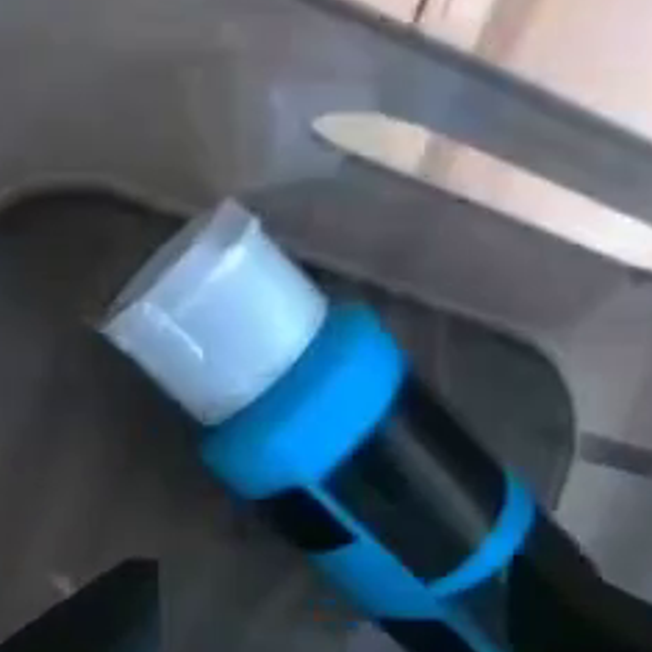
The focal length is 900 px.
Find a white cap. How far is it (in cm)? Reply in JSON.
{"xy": [220, 309], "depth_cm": 11.9}
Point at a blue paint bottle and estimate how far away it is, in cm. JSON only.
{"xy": [353, 461], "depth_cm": 12.4}
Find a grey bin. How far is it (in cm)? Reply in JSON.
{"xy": [90, 84], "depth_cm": 14.0}
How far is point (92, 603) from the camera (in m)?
0.089
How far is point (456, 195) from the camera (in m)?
0.162
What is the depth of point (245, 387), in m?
0.122
